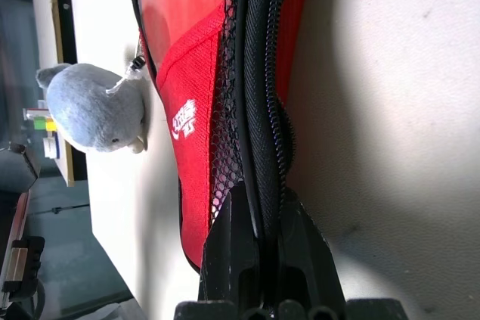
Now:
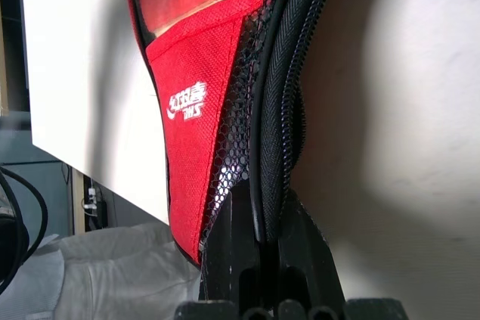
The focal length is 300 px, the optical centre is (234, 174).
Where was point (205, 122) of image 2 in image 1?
moved
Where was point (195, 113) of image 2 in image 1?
moved
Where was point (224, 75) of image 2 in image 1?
moved
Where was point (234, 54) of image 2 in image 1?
moved
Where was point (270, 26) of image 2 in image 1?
on the gripper
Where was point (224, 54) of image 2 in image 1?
moved
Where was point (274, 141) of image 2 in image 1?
moved
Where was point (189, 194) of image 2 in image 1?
moved
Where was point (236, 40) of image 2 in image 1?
moved
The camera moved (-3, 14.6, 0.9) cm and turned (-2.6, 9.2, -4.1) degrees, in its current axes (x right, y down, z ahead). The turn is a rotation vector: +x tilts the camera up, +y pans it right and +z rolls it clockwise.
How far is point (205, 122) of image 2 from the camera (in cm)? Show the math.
Match in image 1: it moved, so can't triangulate
Depth ≈ 11.7 cm
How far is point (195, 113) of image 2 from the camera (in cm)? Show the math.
Match in image 1: it moved, so can't triangulate
Depth ≈ 12.1 cm
